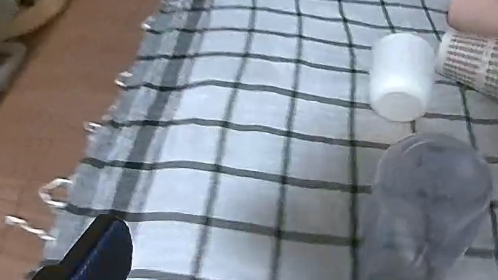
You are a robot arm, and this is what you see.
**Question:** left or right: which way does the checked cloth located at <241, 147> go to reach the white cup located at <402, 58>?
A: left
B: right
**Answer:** B

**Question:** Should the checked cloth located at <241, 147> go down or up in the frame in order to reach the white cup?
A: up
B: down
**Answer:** A

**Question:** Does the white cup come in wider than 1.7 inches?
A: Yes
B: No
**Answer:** A

